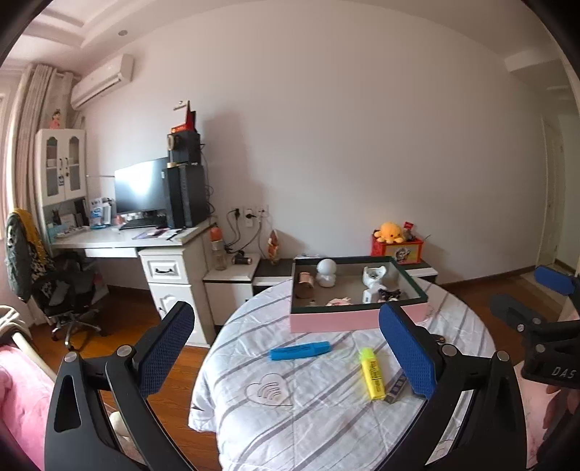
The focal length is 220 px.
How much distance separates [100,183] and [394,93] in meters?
2.600

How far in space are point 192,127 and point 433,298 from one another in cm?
147.2

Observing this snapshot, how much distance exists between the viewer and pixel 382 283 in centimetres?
54.6

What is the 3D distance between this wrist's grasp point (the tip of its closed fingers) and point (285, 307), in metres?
0.374

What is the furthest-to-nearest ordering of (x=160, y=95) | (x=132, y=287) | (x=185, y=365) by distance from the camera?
(x=132, y=287) > (x=160, y=95) > (x=185, y=365)

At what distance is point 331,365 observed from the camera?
12.21 inches

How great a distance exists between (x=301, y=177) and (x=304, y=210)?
22.3cm

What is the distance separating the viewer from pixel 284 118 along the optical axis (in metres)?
1.341

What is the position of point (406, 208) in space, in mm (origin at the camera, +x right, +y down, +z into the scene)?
(893, -219, 1454)

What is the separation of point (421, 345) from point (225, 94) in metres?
1.695

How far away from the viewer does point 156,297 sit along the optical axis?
112.7 centimetres

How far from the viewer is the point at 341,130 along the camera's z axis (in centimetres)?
134.5

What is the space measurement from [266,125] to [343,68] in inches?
28.68

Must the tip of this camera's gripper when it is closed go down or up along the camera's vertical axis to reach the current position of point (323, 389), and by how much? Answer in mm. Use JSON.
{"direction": "down", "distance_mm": 182}

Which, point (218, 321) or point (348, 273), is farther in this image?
point (218, 321)

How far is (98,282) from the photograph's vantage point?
1645 millimetres

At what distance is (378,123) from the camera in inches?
51.70

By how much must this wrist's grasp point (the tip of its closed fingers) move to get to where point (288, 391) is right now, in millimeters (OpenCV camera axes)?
(6, 184, 133)

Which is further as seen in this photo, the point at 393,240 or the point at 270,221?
the point at 270,221

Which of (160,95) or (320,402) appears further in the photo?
(160,95)

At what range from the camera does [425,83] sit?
118.2cm

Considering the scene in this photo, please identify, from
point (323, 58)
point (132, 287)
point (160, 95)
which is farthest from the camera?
point (132, 287)

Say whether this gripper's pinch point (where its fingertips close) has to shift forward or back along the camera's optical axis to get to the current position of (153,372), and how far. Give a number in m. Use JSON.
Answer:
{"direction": "back", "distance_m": 0.067}

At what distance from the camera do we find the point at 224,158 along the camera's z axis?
1.425 metres

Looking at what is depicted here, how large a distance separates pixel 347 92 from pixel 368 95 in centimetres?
15.9

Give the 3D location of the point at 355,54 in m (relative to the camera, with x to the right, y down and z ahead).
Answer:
(0.522, -1.361, 1.173)

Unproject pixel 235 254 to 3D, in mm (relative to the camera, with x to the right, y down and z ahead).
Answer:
(-342, 114, 1521)
